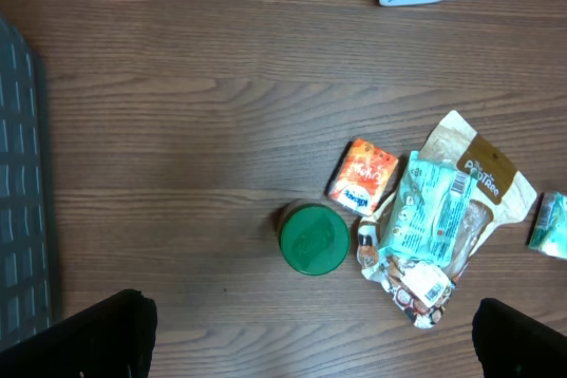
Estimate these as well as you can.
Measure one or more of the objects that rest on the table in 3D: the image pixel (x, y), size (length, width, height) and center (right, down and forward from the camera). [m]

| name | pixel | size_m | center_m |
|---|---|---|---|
| brown and white snack bag | [503, 195] | [0.221, 0.149, 0.036] | [0.187, 0.037, 0.389] |

